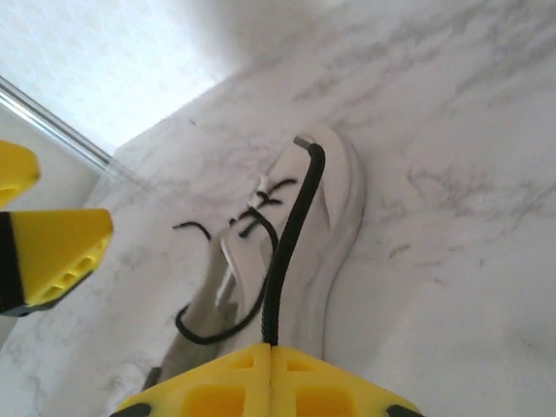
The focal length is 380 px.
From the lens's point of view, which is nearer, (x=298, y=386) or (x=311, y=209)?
(x=298, y=386)

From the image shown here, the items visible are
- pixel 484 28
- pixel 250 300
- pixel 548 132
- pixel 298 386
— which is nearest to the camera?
pixel 298 386

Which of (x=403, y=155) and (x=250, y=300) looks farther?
(x=403, y=155)

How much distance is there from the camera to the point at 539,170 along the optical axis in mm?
211

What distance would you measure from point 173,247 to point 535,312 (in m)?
0.35

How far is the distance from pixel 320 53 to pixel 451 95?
0.725ft

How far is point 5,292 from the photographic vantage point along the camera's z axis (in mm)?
203

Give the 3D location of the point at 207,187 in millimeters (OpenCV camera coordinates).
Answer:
(-85, -25, 458)

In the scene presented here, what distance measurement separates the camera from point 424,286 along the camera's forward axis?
0.21 m

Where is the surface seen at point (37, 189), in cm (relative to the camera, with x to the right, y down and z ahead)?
(-51.1, -4.0, 79.2)

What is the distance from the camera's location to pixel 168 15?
1.873ft

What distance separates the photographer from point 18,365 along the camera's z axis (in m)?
0.53

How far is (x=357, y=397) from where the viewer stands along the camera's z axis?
2.63 inches

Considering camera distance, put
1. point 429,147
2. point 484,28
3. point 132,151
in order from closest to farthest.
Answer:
point 429,147
point 484,28
point 132,151

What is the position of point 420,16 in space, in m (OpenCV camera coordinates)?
(0.136, -0.183, 0.371)

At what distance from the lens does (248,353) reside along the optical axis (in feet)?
0.27

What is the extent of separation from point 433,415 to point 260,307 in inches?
3.71

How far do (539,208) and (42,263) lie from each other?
10.59 inches

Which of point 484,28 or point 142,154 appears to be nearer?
point 484,28

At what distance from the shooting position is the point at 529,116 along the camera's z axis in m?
0.23

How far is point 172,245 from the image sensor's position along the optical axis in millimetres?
431

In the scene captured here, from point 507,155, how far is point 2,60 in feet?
2.83

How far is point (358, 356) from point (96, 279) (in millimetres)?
424
